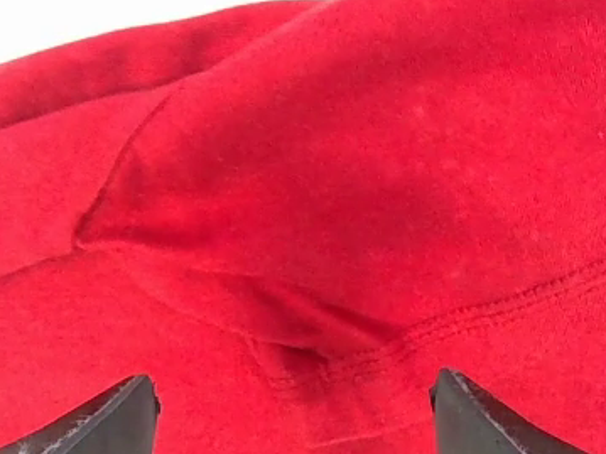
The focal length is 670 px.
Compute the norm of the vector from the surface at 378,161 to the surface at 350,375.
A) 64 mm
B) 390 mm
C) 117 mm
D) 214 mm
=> A)
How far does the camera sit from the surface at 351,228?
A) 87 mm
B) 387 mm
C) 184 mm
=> C)
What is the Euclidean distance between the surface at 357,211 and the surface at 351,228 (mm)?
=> 5 mm
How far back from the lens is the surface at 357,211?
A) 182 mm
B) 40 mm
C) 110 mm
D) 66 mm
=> A)
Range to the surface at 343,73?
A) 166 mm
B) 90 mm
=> A)
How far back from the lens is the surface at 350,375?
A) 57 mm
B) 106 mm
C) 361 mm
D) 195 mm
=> D)
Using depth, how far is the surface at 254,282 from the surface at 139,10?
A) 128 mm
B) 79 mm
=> B)
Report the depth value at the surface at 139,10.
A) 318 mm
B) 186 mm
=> B)
